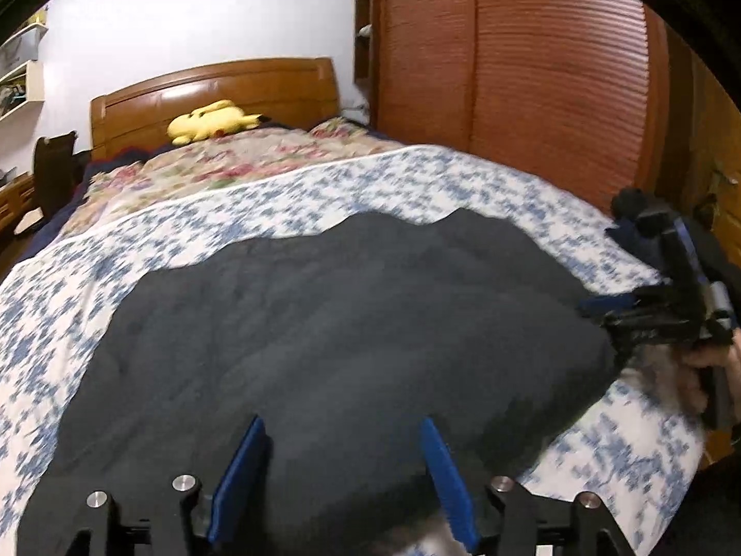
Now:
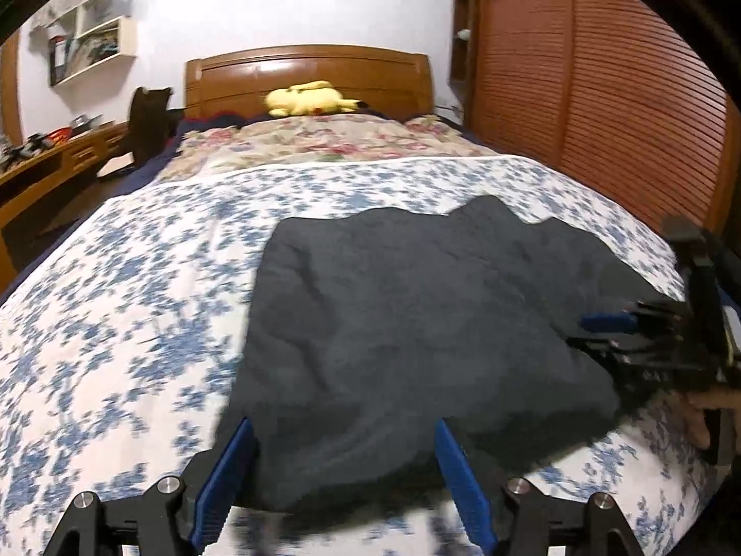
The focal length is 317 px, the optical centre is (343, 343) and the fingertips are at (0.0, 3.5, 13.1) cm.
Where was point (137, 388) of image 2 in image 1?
[21, 487]
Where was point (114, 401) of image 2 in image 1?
[8, 499]
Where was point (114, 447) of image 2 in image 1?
[13, 544]
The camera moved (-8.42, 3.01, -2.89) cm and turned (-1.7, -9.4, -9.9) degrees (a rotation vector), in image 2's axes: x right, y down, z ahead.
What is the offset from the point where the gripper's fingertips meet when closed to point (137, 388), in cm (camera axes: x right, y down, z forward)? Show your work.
Same point in image 1: (21, 487)
Lens distortion: too large to triangulate
Depth ≈ 19.6 cm
Right of the camera ≈ -15.1 cm
Down from the camera ≈ 3.3 cm
From the fingertips = (right, down, depth) − fingertips = (-15.1, 3.3, 19.6) − (0.0, 3.5, 13.1) = (-15.1, -0.2, 6.5) cm
Between the fingers? no
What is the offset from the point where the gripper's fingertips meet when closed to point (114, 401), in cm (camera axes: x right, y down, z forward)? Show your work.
Same point in image 1: (8, 499)
Lens distortion: too large to triangulate
Depth ≈ 18.5 cm
Right of the camera ≈ -16.7 cm
Down from the camera ≈ 4.2 cm
From the fingertips = (right, down, depth) − fingertips = (-16.7, 4.2, 18.5) − (0.0, 3.5, 13.1) = (-16.7, 0.7, 5.4) cm
Between the fingers? no
